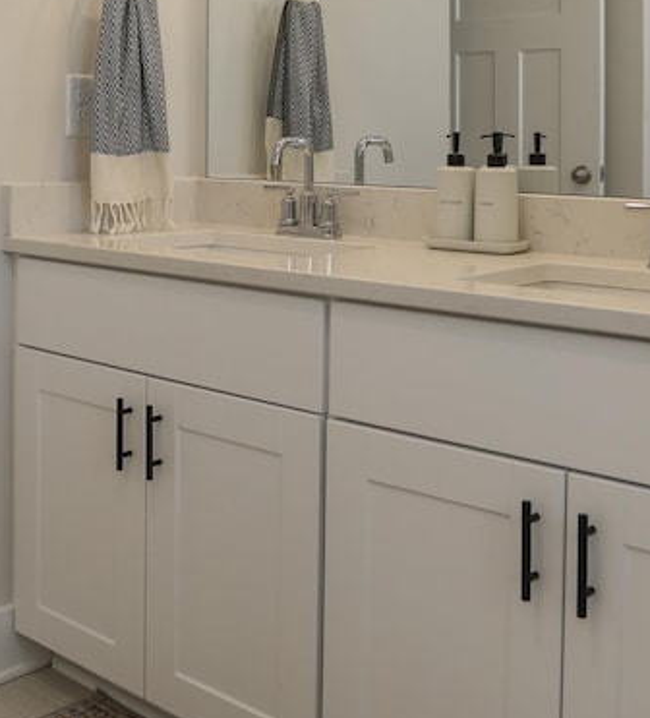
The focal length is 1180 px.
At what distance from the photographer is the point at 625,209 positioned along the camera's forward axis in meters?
1.93

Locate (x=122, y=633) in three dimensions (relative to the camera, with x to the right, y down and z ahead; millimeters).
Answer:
(-353, 480, 2140)

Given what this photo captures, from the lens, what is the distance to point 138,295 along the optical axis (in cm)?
204

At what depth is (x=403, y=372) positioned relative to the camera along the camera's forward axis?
1.62m

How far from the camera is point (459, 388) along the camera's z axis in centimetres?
155

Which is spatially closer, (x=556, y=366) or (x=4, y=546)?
(x=556, y=366)

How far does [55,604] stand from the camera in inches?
90.6

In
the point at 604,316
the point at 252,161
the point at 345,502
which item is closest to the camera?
the point at 604,316

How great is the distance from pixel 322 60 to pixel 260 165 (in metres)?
0.27

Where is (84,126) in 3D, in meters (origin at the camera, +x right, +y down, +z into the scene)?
(-0.50, -0.48, 2.43)

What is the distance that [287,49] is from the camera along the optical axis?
2.46m

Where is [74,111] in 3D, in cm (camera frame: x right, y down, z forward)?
(-51, -51, 240)

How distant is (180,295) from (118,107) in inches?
22.7

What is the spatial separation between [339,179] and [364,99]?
174 mm

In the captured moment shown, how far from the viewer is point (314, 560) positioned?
176cm

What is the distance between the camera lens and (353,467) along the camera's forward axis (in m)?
1.69

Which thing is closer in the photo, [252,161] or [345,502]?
[345,502]

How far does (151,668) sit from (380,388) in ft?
2.46

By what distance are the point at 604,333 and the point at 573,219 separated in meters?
0.66

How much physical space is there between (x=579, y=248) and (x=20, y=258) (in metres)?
1.07

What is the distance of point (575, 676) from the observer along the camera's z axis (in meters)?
1.46

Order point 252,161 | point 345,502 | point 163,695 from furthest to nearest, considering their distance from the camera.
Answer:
point 252,161, point 163,695, point 345,502

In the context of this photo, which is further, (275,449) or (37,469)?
(37,469)
